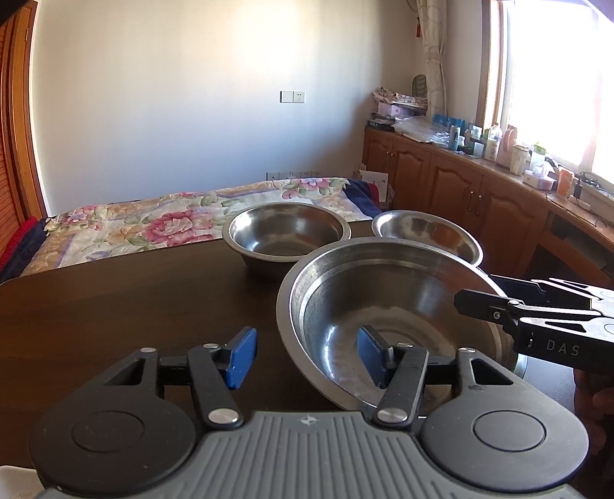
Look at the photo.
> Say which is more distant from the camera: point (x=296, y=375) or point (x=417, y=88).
point (x=417, y=88)
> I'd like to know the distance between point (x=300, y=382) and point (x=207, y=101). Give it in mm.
1948 mm
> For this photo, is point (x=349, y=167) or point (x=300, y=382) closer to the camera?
point (x=300, y=382)
